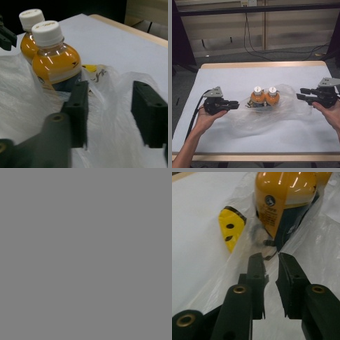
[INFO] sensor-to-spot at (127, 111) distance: 25.2 cm
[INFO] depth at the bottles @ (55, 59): 16.5 cm
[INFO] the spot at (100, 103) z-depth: 27.4 cm
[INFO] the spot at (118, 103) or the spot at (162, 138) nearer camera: The spot at (162, 138)
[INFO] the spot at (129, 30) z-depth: 51.9 cm
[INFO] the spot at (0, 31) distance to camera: 30.1 cm
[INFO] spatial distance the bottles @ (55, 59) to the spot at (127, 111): 15.3 cm
